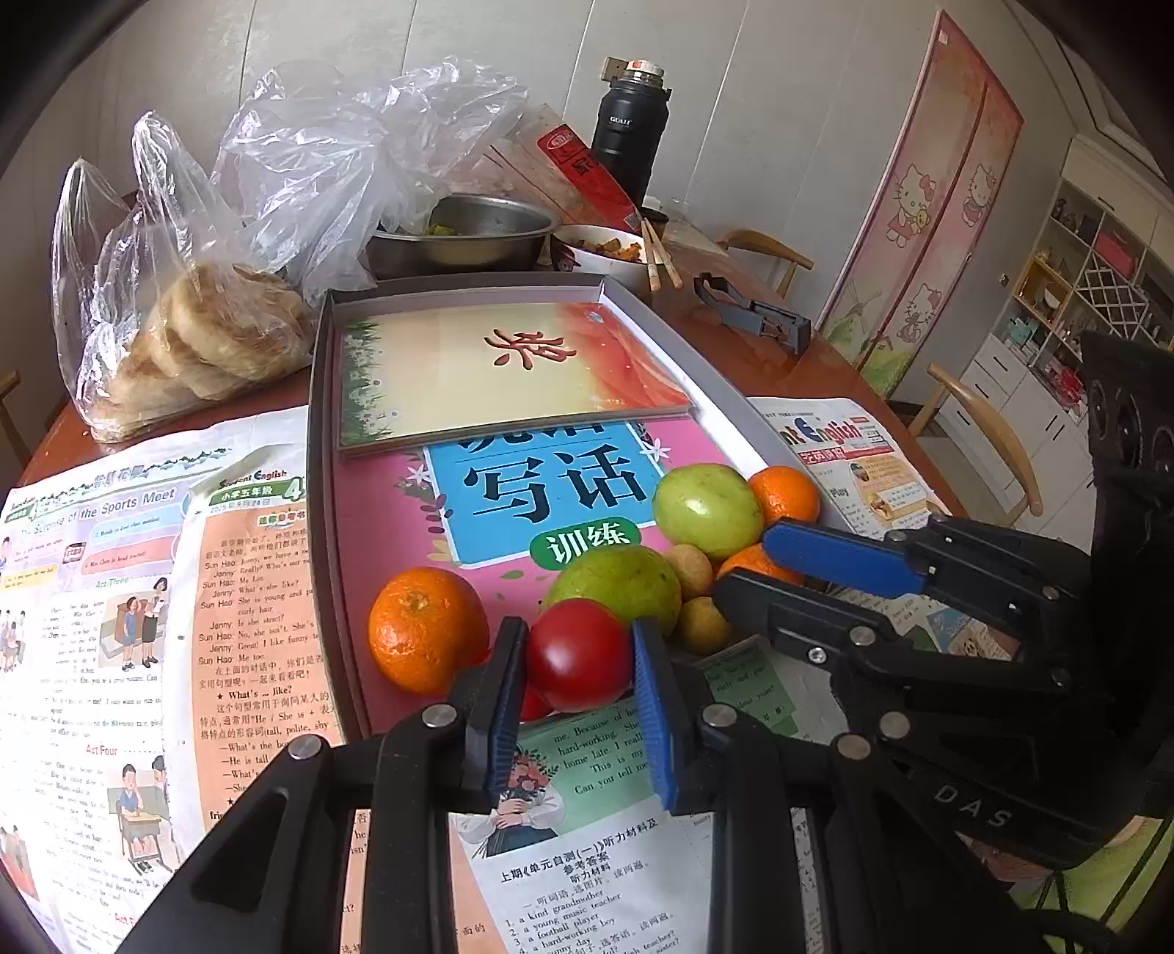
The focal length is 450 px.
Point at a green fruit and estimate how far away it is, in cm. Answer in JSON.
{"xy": [703, 505], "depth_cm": 17.8}
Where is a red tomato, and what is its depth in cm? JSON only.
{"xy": [577, 647], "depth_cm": 10.7}
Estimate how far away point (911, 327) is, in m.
1.595
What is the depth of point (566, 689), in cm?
10.6
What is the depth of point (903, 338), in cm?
164.1
